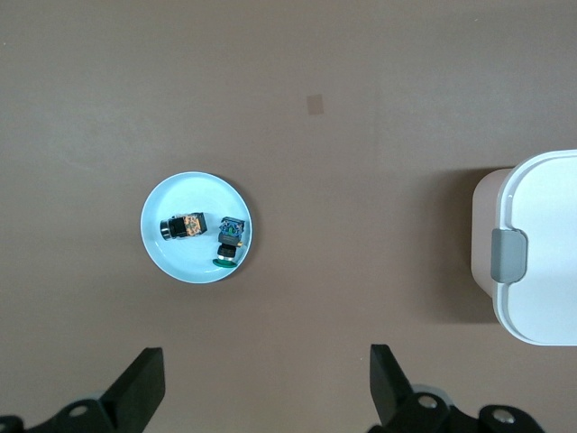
| the orange switch located at <182, 227> distance from lens | 56 centimetres. |
| the orange switch located at <182, 227> lateral position vs fingertips | 17 centimetres to the left. |
| Up/down (gripper camera) from the gripper's centerline to the orange switch located at <182, 227> | Up. |
